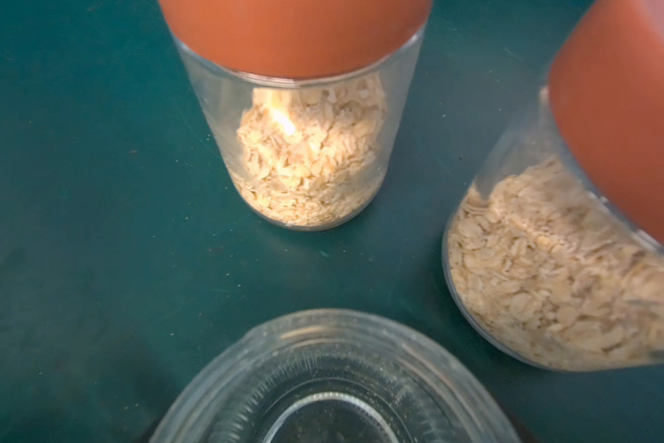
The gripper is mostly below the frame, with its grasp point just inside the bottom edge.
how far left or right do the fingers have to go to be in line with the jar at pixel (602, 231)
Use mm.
right: 61 millimetres
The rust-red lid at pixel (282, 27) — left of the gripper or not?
yes
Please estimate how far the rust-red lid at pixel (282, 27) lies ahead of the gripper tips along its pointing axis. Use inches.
0.9 inches
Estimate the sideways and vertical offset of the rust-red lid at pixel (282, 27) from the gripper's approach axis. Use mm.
left: 11 millimetres; up: 96 millimetres
